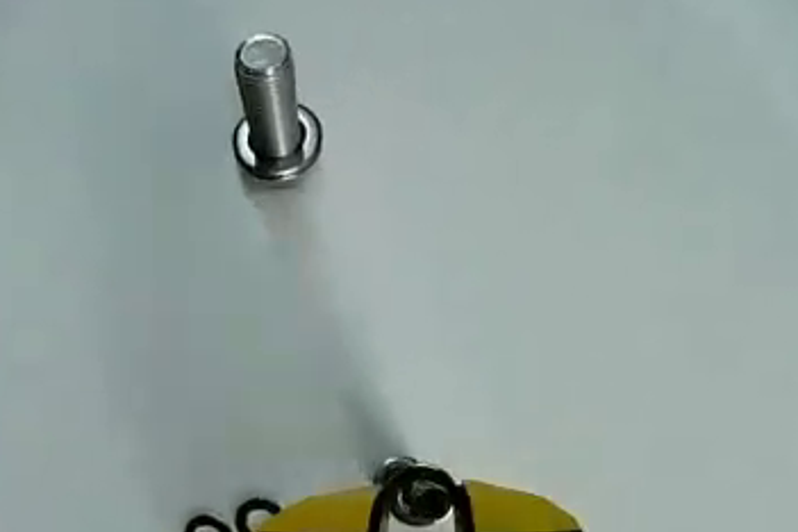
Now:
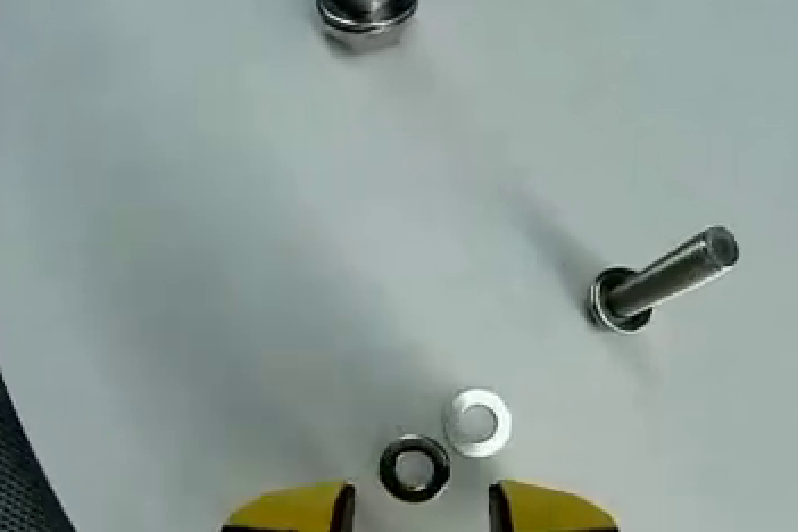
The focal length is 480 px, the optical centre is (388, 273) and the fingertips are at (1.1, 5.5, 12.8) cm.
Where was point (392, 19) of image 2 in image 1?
[292, 169]
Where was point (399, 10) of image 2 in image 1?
[300, 160]
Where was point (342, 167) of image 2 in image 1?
[216, 289]
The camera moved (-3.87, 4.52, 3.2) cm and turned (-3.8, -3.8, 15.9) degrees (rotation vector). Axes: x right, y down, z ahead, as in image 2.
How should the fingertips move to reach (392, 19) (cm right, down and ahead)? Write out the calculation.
Match in image 1: (292, 169)
Lens distortion: too large to triangulate
Depth ≈ 15.0 cm
Right of the camera ≈ 0.1 cm
Down from the camera ≈ -8.8 cm
From the fingertips = (right, down, depth) - fingertips = (0.1, -8.8, 15.0) - (1.1, 5.5, 12.8) = (-1.0, -14.3, 2.2) cm
Would the fingertips close on that exact spot? no
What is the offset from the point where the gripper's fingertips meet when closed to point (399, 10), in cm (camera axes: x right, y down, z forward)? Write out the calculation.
Match in image 1: (300, 160)
Lens distortion: too large to triangulate
Depth ≈ 14.9 cm
Right of the camera ≈ 0.4 cm
Down from the camera ≈ -9.2 cm
From the fingertips = (right, down, depth) - fingertips = (0.4, -9.2, 14.9) - (1.1, 5.5, 12.8) = (-0.7, -14.7, 2.1) cm
Would the fingertips close on that exact spot? no
